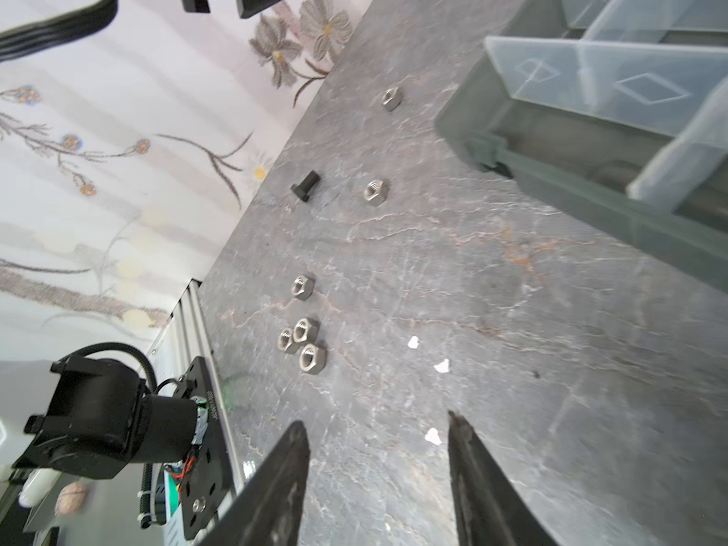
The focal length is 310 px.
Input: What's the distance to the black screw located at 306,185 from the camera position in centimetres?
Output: About 42.3 cm.
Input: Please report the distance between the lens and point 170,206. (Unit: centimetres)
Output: About 56.0 cm.
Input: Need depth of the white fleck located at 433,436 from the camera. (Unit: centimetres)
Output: About 20.0 cm.
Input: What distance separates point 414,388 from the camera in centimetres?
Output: About 22.0 cm.
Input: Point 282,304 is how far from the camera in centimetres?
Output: About 37.8 cm.
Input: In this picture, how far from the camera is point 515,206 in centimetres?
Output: About 21.7 cm.
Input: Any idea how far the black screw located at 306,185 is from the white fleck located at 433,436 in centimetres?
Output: About 33.0 cm.
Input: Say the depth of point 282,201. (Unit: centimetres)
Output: About 48.8 cm.
